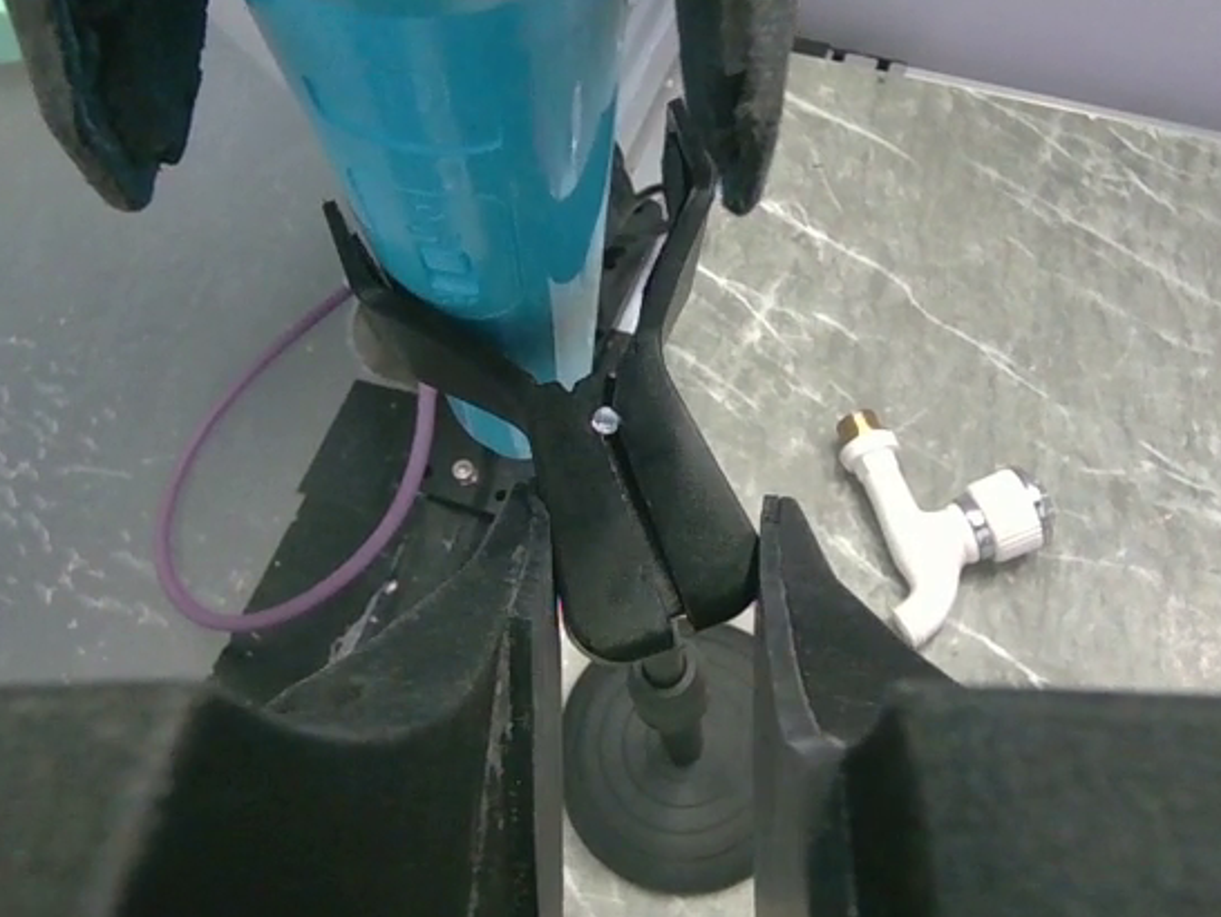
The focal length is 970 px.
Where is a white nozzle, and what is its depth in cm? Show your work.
Location: (944, 522)
Endpoints: (881, 531), (1028, 478)
Size in the image = √((1028 − 881)² + (531 − 478)²) = 156 px
True size ≈ 6.9 cm
Depth = focal length × true size ÷ size in the image = 970 × 6.9 ÷ 156 = 42.9 cm
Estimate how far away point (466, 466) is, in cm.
45.8
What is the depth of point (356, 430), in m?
0.484
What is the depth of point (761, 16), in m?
0.072
